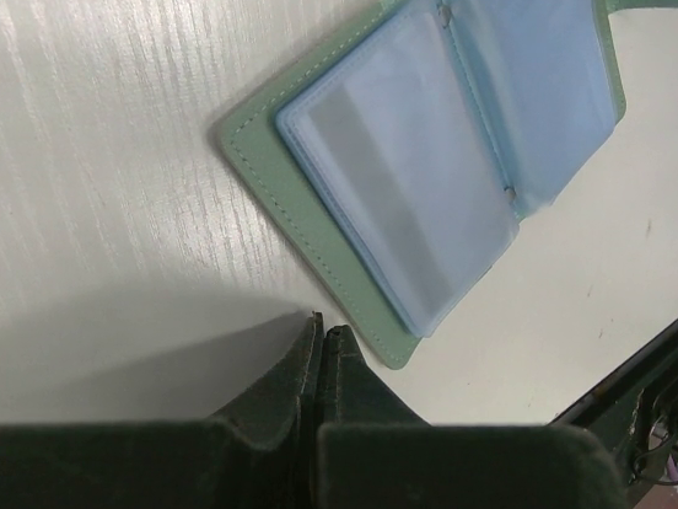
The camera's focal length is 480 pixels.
**Is the gap between the camera and the surface at (159, 114) smaller than 20cm? Return a boolean.**
True

**What's the distance to the surface at (25, 119) from the camera position in centimeters?**
Estimated at 9.8cm.

**What's the camera depth reading for the surface at (541, 69) in centimeters?**
I'd say 16.6cm.

**depth from camera for the surface at (27, 296)
(in centimeters)**
Estimated at 10.5cm.

**Find the distance between the surface at (612, 148) and the camera. (in centimeters)**
Its depth is about 22.6cm.

**what is distance of the surface at (666, 455) to the camera
(in centimeters)**
Somewhere near 36.9cm.

**Depth to the surface at (651, 123), please. (in centimeters)**
Roughly 24.2cm.

